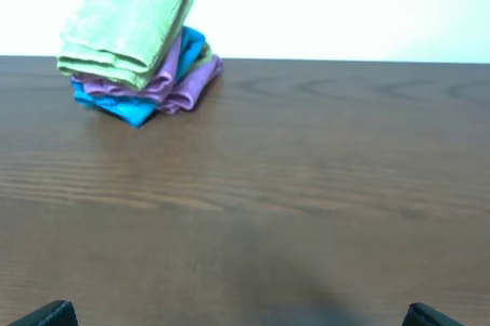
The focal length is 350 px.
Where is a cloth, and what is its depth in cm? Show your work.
Pixel: (118, 33)
Endpoints: (67, 22), (170, 46)
Size in pixels = √((170 - 67)² + (46 - 22)²) = 106 px
Actual size ≈ 11.0 cm
Distance from the camera = focal length × actual size / size in pixels = 350 × 11.0 / 106 = 36.3 cm
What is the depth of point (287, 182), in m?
0.35
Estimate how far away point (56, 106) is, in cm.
46.7
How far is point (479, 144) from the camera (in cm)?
39.6
